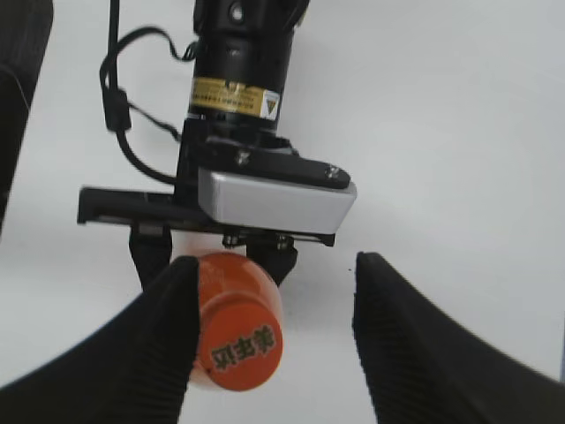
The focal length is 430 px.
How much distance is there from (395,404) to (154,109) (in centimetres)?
33.9

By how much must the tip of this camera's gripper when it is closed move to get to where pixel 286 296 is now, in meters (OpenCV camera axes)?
(0.003, 0.066, 0.275)

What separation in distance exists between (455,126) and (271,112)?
0.273 metres

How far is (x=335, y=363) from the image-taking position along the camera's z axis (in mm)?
402

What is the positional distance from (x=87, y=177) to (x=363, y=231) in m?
0.251

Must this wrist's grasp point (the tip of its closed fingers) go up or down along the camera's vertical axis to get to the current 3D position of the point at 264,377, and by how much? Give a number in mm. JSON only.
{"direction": "down", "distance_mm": 35}

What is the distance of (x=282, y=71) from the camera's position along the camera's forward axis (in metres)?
0.251

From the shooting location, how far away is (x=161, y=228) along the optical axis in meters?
0.255

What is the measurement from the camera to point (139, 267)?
246 millimetres

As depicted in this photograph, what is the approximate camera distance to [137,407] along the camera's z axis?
71 millimetres

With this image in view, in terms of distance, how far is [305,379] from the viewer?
39.4 cm

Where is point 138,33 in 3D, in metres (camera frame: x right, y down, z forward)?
(-0.091, -0.101, 0.272)

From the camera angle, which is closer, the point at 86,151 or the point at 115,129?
the point at 115,129

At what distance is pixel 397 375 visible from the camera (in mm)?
87

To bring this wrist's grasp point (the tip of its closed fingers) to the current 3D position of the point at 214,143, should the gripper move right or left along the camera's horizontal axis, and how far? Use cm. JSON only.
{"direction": "left", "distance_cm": 3.0}

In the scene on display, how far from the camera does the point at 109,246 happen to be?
36.4 centimetres

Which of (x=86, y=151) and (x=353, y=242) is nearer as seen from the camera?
(x=86, y=151)

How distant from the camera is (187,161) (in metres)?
0.238

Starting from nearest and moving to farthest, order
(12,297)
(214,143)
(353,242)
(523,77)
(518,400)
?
1. (518,400)
2. (214,143)
3. (12,297)
4. (353,242)
5. (523,77)

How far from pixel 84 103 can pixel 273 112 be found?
0.200 metres

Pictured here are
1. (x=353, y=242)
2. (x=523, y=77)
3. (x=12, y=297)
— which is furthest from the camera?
(x=523, y=77)

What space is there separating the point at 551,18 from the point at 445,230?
27.1cm

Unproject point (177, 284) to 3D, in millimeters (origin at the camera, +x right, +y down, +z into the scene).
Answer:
(-24, 20, 98)

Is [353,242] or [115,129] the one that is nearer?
[115,129]

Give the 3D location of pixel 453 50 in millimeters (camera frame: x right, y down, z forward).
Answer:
(175, -151, 453)

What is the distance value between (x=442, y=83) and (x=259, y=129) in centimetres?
28.2

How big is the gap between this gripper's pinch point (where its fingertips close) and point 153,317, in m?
0.043
